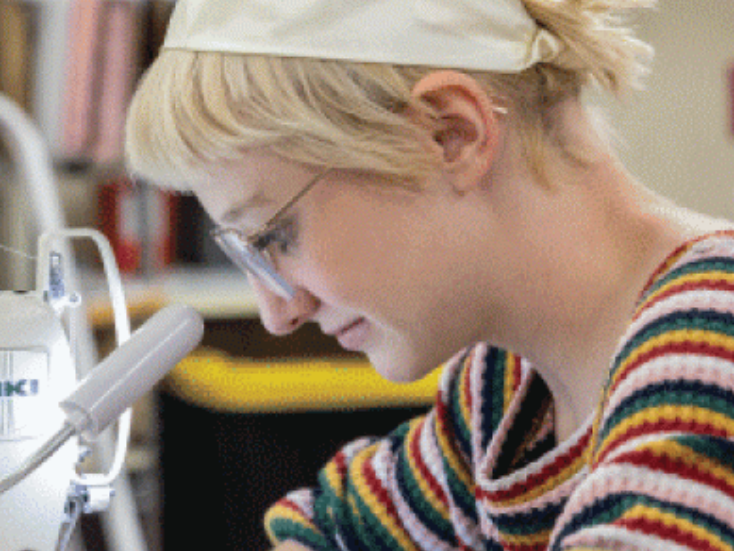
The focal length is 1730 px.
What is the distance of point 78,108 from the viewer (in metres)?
3.38

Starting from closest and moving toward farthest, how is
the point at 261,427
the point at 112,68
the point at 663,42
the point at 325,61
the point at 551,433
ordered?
the point at 325,61 → the point at 551,433 → the point at 261,427 → the point at 112,68 → the point at 663,42

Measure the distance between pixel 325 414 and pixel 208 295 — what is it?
77 centimetres

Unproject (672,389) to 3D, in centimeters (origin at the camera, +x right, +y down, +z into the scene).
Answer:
(14, 5, 80)

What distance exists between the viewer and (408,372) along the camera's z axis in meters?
1.01

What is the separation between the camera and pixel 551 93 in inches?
37.9

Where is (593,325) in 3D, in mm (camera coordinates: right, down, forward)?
(125, 28, 984)

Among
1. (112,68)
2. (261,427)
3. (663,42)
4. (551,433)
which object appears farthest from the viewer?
(663,42)

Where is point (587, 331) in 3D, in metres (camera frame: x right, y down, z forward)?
(0.12, 0.03, 0.99)

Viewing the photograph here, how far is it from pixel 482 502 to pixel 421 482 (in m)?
0.09

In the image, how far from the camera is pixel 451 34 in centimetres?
91

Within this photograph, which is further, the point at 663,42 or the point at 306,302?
the point at 663,42

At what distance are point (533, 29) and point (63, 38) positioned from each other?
2.52 metres

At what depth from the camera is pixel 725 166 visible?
176 inches

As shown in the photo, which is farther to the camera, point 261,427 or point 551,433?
point 261,427

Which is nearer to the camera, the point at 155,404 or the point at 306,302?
the point at 306,302

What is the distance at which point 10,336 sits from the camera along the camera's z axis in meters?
0.98

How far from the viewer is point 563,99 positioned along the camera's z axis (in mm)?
972

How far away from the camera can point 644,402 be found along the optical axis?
803 mm

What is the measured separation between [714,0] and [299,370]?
2.36 metres

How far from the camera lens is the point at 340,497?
1.22 metres

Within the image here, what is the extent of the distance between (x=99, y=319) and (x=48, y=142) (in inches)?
89.8

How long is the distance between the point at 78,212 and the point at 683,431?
3169mm
